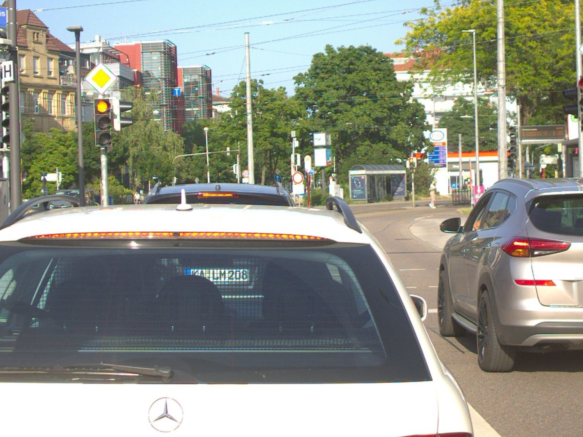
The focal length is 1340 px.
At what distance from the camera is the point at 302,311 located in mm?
3555

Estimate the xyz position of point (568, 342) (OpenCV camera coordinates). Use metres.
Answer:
(2.16, 0.97, 10.48)

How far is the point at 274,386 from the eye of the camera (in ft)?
11.1

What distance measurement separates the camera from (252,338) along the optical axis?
3373 millimetres

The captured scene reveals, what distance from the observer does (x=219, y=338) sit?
3405 mm

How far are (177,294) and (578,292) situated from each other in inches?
294

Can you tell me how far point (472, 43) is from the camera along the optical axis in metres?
68.4

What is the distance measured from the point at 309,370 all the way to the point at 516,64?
6425cm

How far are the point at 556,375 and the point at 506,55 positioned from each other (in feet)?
201

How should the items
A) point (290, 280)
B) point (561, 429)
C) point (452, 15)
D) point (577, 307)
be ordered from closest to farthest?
point (290, 280)
point (561, 429)
point (577, 307)
point (452, 15)

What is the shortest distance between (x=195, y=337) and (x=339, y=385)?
38 centimetres

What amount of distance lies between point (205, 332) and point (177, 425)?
0.25m

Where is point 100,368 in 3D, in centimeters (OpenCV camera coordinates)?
(-49, 38, 340)

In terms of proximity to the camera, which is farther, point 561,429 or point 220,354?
point 561,429

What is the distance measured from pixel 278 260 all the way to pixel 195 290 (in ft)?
0.84

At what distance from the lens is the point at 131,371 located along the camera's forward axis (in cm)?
345

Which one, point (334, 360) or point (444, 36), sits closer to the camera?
point (334, 360)

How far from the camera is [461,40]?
69.8 metres

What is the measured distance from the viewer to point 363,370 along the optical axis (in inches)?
143

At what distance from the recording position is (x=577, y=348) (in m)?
10.6

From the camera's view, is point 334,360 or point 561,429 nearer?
point 334,360

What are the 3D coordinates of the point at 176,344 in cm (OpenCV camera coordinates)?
(-29, 32, 340)

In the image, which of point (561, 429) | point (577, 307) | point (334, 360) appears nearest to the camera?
point (334, 360)
